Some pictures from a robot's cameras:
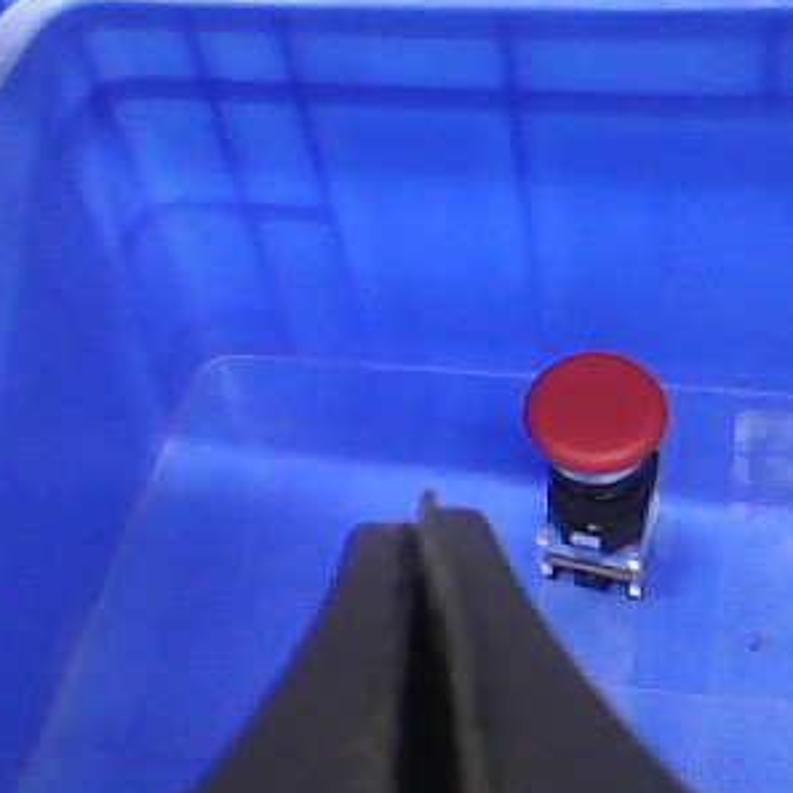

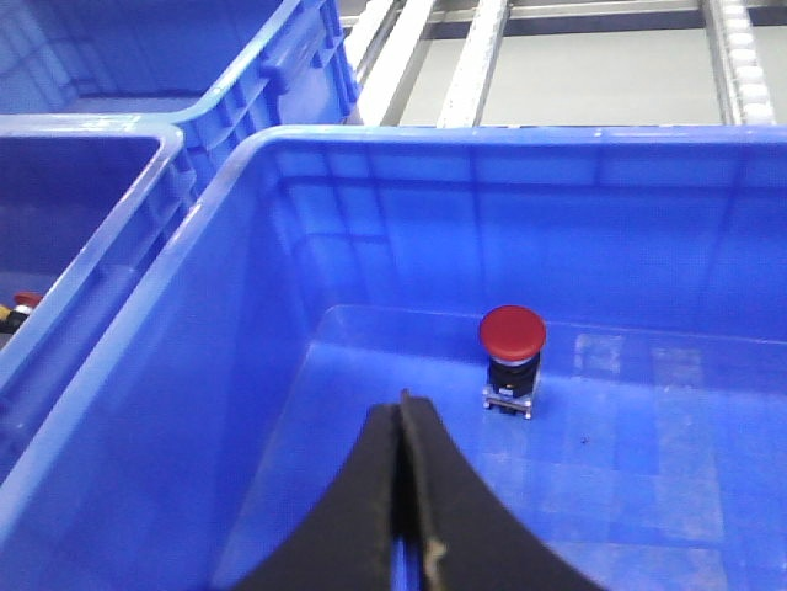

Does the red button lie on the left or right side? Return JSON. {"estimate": "right"}
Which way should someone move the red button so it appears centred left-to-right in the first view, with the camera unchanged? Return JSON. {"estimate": "left"}
